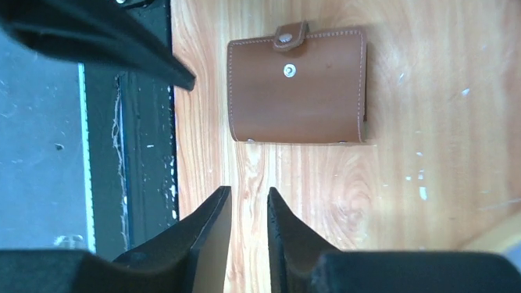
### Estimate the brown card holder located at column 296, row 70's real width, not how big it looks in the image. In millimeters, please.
I'd say 103 mm.

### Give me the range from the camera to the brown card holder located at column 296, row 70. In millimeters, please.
About 237 mm from the camera.

